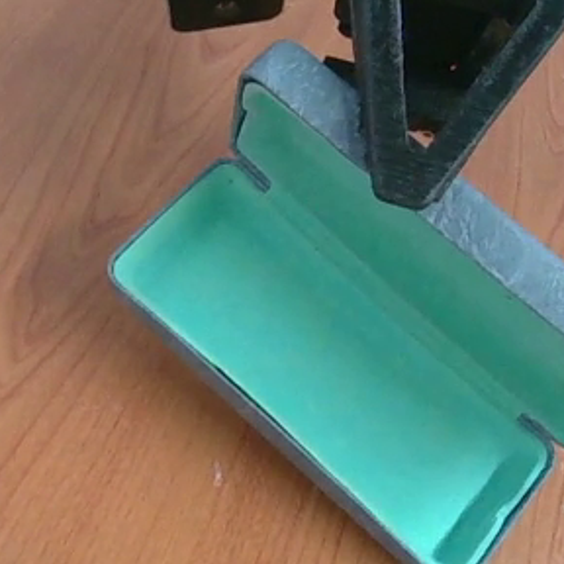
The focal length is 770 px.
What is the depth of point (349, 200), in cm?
23.4
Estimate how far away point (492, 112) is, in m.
0.20
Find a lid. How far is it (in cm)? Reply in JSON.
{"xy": [412, 351], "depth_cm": 28.1}
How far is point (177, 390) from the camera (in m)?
0.29
